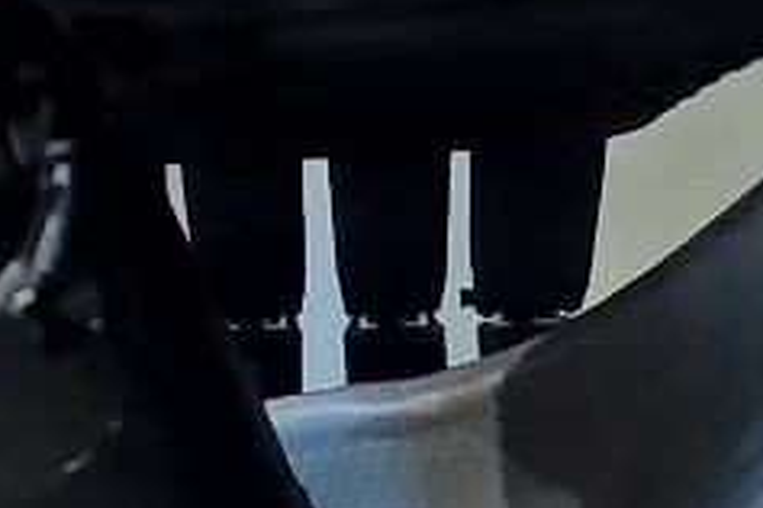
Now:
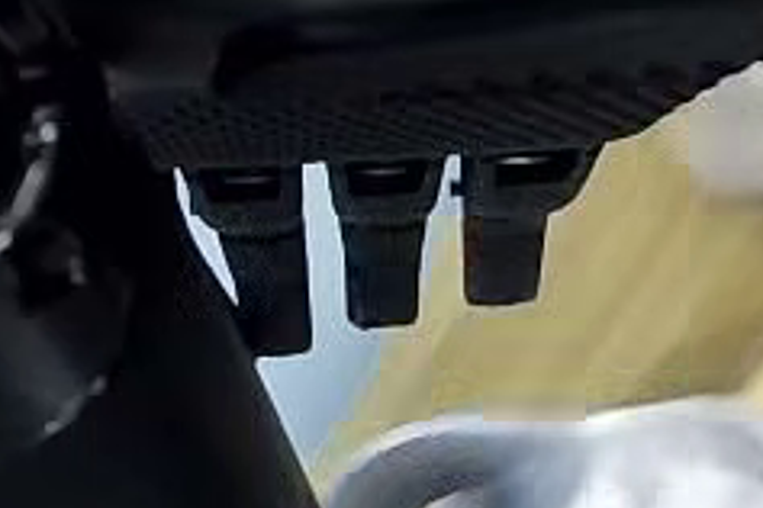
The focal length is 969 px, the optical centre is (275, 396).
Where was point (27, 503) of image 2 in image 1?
on the gripper
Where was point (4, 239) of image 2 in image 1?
on the gripper
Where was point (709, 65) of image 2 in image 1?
on the gripper
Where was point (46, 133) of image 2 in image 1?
on the gripper
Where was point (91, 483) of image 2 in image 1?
on the gripper
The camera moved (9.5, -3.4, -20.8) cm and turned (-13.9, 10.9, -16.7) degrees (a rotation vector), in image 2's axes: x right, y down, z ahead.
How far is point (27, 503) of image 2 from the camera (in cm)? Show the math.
Match in image 1: it moves with the camera, so can't triangulate
Depth: about 6.2 cm
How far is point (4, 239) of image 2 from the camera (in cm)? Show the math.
Match in image 1: it moves with the camera, so can't triangulate
Depth: about 5.5 cm
